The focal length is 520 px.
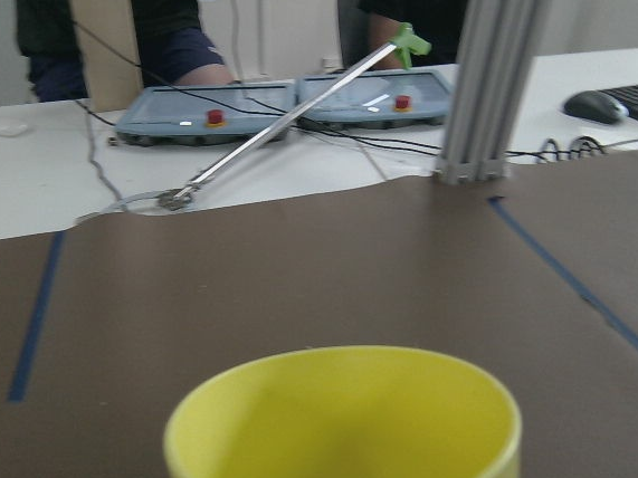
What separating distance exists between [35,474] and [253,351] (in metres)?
0.142

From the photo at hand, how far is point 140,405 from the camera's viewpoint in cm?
31.3

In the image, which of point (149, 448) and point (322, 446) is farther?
point (149, 448)

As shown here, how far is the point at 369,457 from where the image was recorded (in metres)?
0.139

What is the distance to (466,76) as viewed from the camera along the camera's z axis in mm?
501

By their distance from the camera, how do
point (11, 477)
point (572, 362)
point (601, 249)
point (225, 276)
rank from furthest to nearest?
1. point (601, 249)
2. point (225, 276)
3. point (572, 362)
4. point (11, 477)

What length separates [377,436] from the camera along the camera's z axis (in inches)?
5.52

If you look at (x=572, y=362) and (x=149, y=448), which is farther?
(x=572, y=362)

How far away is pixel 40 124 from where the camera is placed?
2.703 feet

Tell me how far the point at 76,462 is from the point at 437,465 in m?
0.228

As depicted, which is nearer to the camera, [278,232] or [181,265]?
[181,265]

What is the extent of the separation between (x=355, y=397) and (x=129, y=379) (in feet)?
0.774

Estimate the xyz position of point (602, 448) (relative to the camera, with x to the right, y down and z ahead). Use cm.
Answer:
(15.7, 11.6, 29.0)

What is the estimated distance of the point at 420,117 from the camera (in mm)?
754

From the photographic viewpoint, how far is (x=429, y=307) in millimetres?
386

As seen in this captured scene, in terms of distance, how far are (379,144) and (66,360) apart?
19.05 inches

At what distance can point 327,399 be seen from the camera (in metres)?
0.138

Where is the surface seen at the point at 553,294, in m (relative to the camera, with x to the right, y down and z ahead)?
(0.177, 0.042, 0.398)

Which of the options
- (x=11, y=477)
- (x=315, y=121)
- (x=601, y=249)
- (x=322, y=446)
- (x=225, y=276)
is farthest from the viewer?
(x=315, y=121)

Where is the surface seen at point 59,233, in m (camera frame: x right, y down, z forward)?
(-0.236, -0.005, 0.468)

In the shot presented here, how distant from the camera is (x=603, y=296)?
39.6cm

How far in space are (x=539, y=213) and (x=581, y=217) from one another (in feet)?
0.123

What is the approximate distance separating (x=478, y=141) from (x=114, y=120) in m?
0.588
